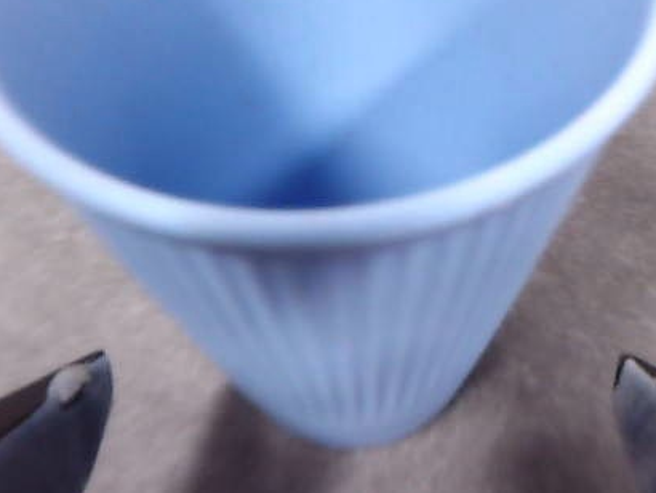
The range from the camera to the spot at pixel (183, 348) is 7 in.
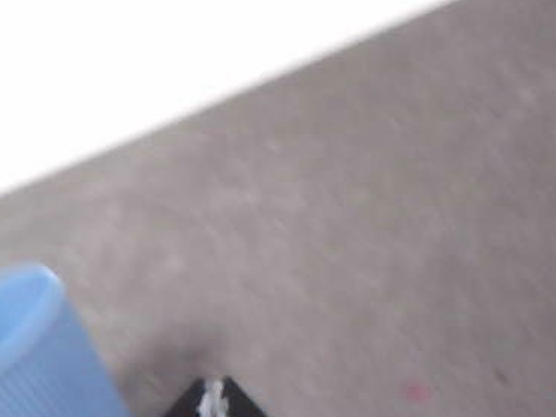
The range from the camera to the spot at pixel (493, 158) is 18 in.
